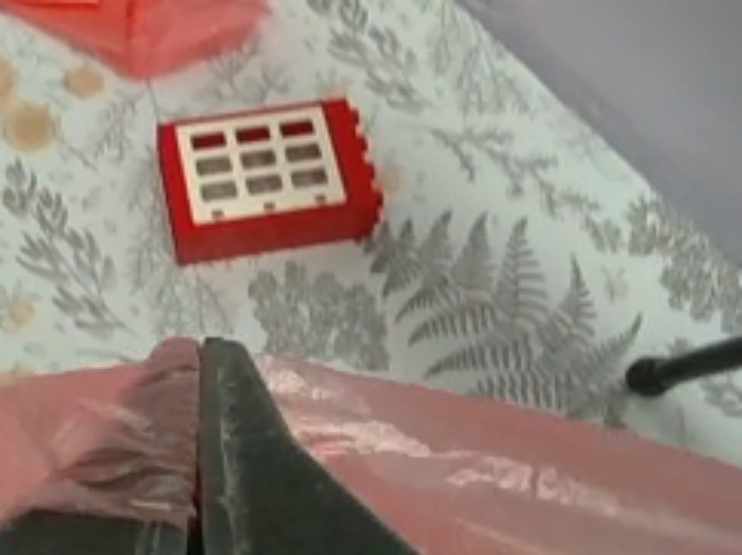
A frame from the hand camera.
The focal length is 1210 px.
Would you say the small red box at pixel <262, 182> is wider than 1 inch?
Yep.
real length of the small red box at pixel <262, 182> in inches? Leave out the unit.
3.9
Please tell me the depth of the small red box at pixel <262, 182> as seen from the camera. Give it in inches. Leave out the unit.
22.6
